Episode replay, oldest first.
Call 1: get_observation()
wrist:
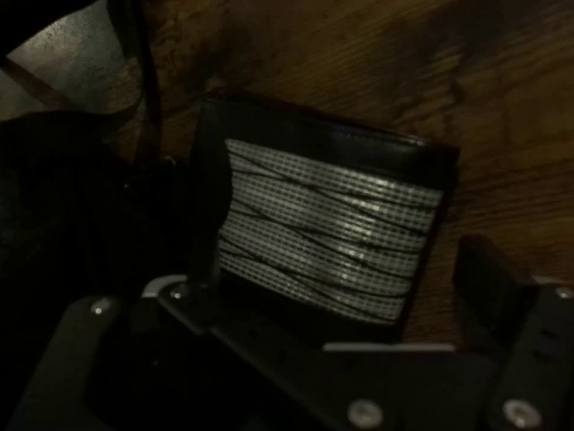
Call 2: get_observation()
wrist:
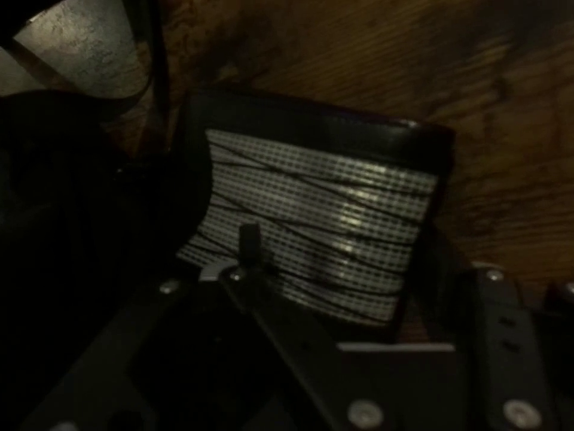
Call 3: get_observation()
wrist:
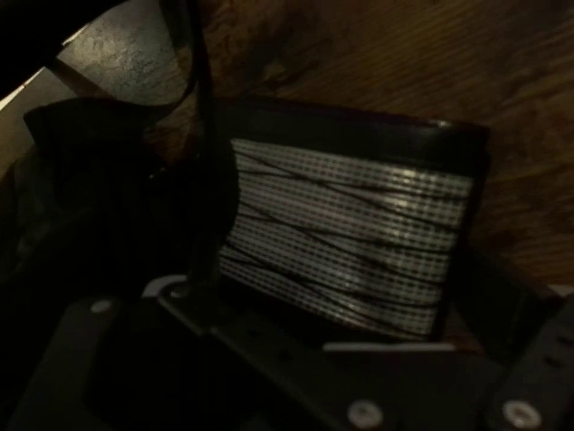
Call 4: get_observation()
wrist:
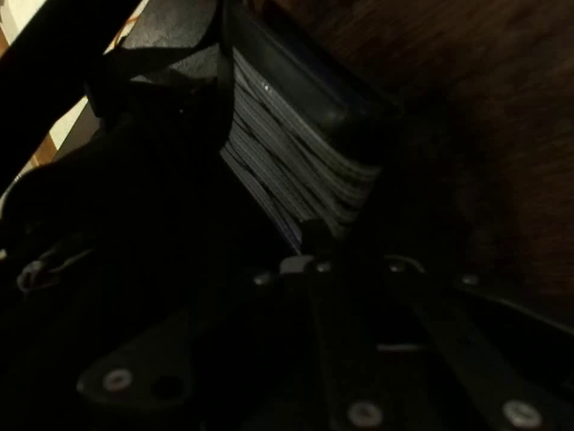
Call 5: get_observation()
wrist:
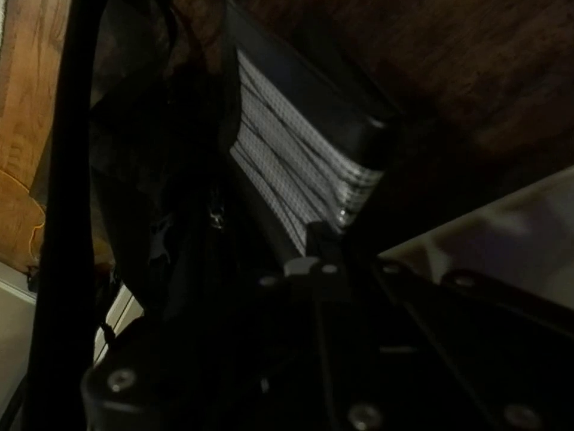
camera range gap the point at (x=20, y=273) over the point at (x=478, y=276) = 2555 millimeters
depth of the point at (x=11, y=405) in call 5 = 1889 millimeters
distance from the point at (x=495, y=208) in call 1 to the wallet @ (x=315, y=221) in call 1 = 68 millimeters
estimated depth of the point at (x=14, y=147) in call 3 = 367 millimeters
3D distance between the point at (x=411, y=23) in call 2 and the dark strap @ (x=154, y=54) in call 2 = 136 millimeters
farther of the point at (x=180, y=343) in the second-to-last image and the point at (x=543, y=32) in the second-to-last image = the point at (x=543, y=32) in the second-to-last image
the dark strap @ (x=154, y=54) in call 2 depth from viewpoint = 233 millimeters
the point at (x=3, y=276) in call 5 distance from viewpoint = 2604 millimeters
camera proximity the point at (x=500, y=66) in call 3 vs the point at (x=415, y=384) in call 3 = the point at (x=415, y=384) in call 3
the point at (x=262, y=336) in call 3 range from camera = 90 millimeters
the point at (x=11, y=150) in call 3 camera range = 371 millimeters
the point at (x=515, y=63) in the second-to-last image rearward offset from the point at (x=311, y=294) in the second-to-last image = 50 millimeters
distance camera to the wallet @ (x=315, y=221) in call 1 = 181 millimeters
